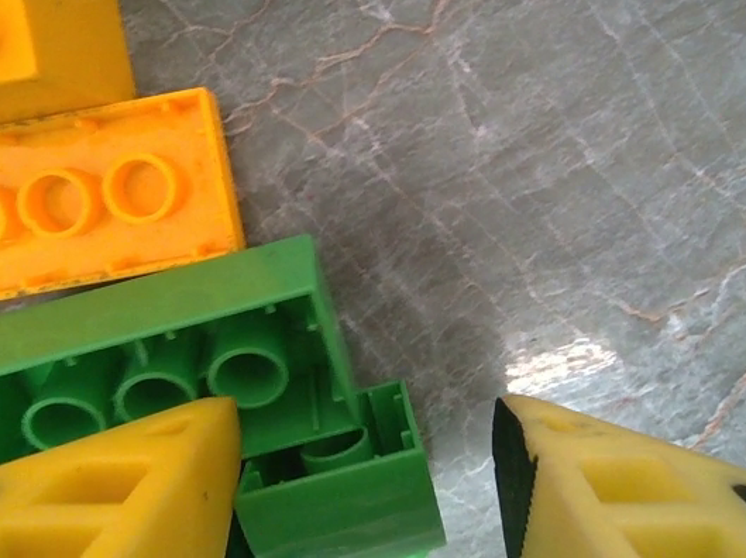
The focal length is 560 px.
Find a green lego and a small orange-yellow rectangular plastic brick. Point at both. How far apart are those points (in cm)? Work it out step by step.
Green lego: pixel (351, 493), depth ≈ 8.8 cm
Small orange-yellow rectangular plastic brick: pixel (95, 195), depth ≈ 10.2 cm
Difference across the image ≈ 6.8 cm
Depth difference = 10.2 − 8.8 = 1.4 cm
Distance = √(difference across the image² + depth difference²) = √(6.8² + 1.4²) = 6.9 cm
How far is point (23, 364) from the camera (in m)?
0.09
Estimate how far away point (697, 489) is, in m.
0.06
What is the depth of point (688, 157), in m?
0.12
